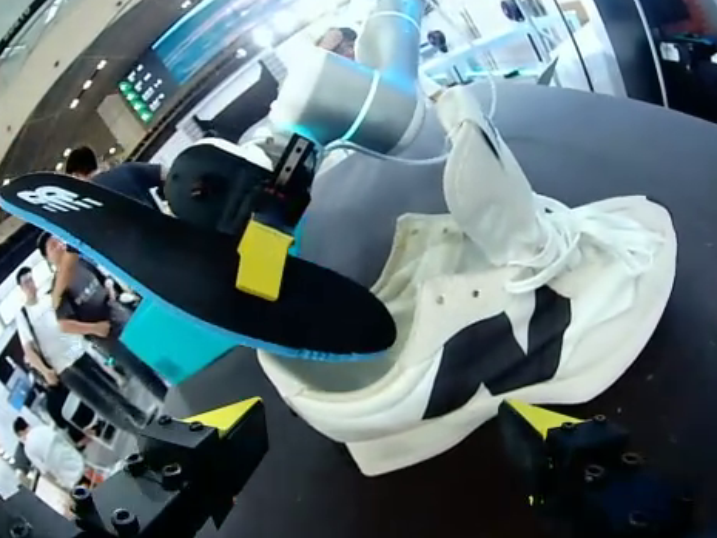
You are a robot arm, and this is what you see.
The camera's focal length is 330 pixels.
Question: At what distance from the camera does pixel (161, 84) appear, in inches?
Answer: It's roughly 212.5 in from the lens.

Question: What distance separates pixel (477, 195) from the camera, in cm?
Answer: That's 11.0 cm.

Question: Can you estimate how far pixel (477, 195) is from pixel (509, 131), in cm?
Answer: Close to 46.8 cm.

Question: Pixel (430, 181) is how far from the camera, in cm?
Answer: Approximately 49.7 cm.

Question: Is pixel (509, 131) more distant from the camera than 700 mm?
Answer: no

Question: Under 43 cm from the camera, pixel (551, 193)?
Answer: yes

